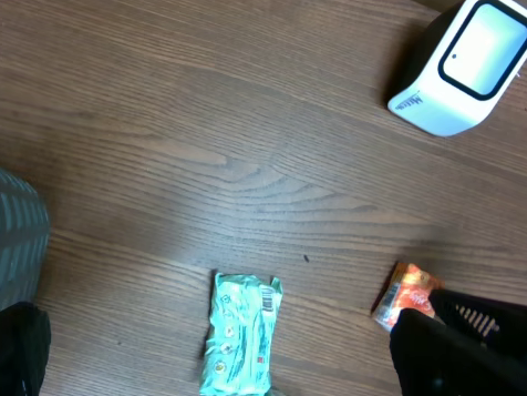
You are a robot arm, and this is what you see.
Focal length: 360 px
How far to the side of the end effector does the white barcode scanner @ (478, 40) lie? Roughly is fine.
263 mm to the right
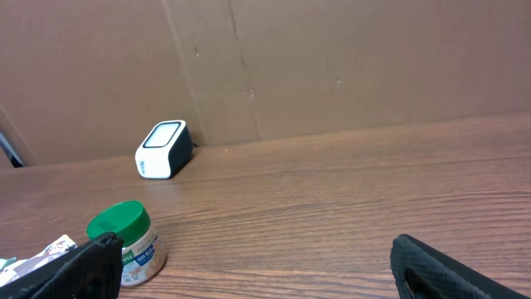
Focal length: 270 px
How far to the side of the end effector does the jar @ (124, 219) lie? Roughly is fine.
163 mm to the left
